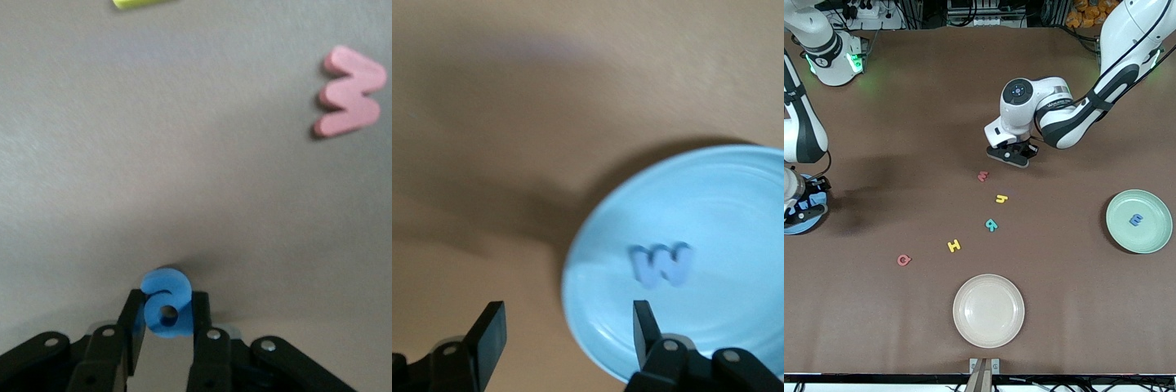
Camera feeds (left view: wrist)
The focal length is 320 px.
the blue rounded letter at column 166, row 302 depth estimate: 14.8 cm
the point at column 95, row 321 depth estimate: 16.4 cm
range delta the point at column 139, row 370 minus the point at column 211, row 359: 7.0 cm
estimated depth of the point at column 195, row 208: 15.1 cm
